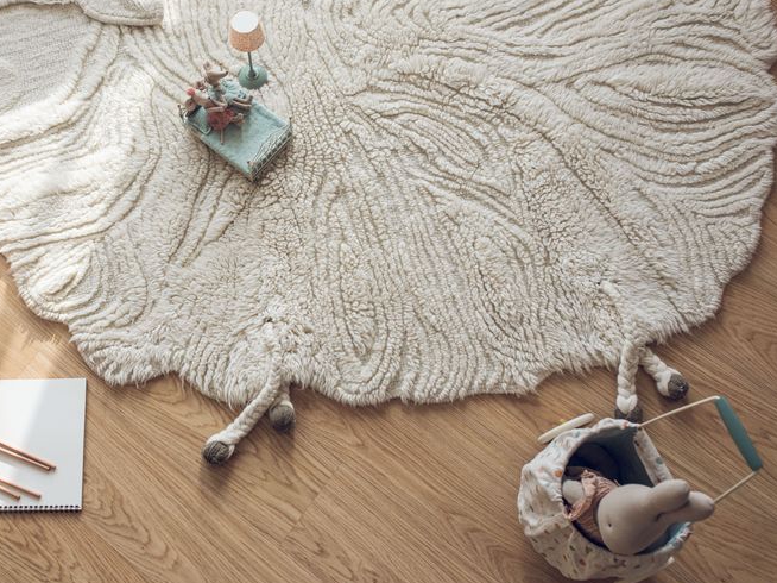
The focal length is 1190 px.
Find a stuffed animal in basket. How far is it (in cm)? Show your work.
Position in the image: (626, 505)
Opposite edges: (562, 489), (708, 516)
Span in pixels = √((708 − 562)² + (516 − 489)²) = 148 px
Physical span ≈ 24.3 cm
Distance = focal length × physical span / span in pixels = 1190 × 24.3 / 148 = 195.4 cm
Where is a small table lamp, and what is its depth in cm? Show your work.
Position in the image: (246, 44)
Opposite edges: (242, 11), (254, 89)
Span in pixels = √((254 − 242)² + (89 − 11)²) = 79 px
Physical span ≈ 14.8 cm
Distance = focal length × physical span / span in pixels = 1190 × 14.8 / 79 = 222.9 cm
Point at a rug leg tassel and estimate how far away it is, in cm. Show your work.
Position in the image: (244, 421)
Opposite edges: (207, 461), (282, 381)
Span in pixels = √((282 − 207)² + (461 − 381)²) = 110 px
Physical span ≈ 20.3 cm
Distance = focal length × physical span / span in pixels = 1190 × 20.3 / 110 = 219.6 cm
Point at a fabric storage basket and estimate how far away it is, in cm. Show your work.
Position in the image: (631, 470)
Opposite edges: (529, 537), (738, 420)
Span in pixels = √((738 − 529)² + (537 − 420)²) = 240 px
Physical span ≈ 41.3 cm
Distance = focal length × physical span / span in pixels = 1190 × 41.3 / 240 = 204.8 cm
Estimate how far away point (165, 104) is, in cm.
248.3
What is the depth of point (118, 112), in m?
2.48
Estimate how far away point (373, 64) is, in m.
2.52
